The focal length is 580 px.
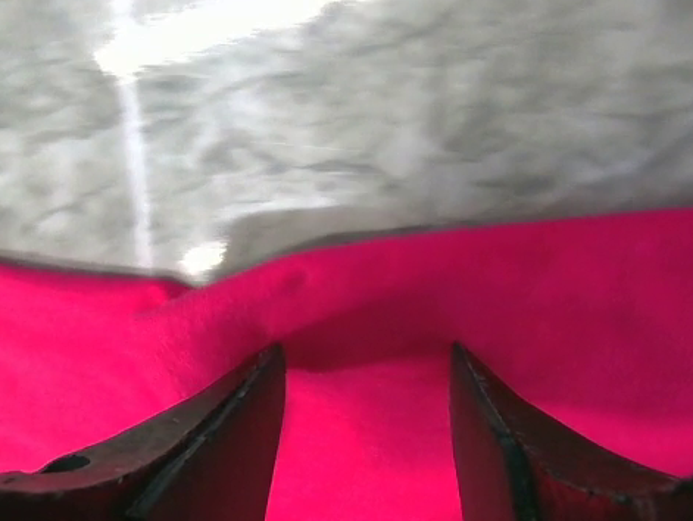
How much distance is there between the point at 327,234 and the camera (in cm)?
14.4

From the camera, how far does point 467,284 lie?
13.7 centimetres

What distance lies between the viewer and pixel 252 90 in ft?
0.441

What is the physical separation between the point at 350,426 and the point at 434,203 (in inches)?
2.85

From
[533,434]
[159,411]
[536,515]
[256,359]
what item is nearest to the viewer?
[536,515]

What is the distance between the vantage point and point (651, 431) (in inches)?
5.48

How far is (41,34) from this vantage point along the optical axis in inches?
5.66

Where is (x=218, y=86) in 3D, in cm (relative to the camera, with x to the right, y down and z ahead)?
(-2.9, -4.0, 13.6)

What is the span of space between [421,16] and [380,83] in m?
0.016

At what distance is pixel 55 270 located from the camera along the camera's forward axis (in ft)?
0.574

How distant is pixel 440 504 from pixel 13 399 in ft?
0.476

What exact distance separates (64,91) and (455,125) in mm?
97

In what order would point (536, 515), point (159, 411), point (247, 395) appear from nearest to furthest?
point (536, 515) → point (247, 395) → point (159, 411)

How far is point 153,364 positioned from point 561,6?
0.466 ft

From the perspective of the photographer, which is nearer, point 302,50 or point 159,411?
point 302,50

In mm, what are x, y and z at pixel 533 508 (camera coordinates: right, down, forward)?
(20, 26, 59)

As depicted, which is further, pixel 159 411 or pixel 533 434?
pixel 159 411

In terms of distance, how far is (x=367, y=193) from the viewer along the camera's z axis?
136 mm

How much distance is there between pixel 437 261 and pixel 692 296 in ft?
0.186

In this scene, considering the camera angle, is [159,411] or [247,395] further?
[159,411]

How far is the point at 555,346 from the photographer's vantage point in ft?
0.448

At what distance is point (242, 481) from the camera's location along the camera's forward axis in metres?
0.106

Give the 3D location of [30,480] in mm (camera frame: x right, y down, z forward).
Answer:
(-37, 25, 68)
